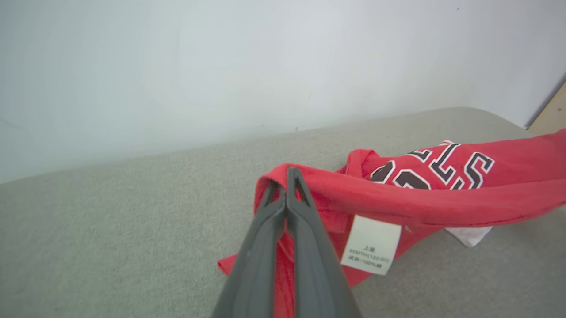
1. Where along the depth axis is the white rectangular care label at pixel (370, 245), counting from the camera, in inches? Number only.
4.6
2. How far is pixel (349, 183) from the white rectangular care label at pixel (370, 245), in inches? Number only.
1.4
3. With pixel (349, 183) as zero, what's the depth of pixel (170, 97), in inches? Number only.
11.3
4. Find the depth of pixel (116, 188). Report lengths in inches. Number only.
10.0
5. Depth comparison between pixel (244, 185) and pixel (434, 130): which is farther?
pixel (434, 130)
